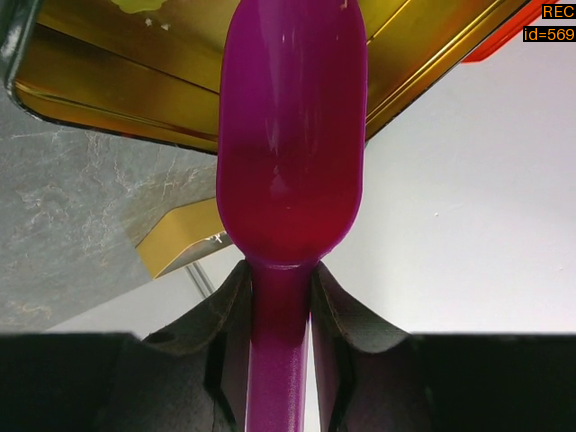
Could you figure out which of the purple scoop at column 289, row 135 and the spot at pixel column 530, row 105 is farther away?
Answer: the spot at pixel column 530, row 105
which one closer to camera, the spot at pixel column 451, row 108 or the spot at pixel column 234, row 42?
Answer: the spot at pixel column 234, row 42
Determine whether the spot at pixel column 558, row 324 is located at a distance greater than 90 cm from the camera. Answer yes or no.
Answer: no
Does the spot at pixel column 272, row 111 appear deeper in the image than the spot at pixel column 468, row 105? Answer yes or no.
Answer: no
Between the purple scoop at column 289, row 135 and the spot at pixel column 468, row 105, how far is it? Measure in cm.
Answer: 46.9 cm
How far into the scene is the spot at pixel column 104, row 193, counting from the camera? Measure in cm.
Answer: 29.6 cm
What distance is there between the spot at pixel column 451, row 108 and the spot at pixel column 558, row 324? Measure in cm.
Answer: 34.3 cm
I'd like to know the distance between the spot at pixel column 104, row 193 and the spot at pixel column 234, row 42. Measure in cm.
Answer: 23.1 cm
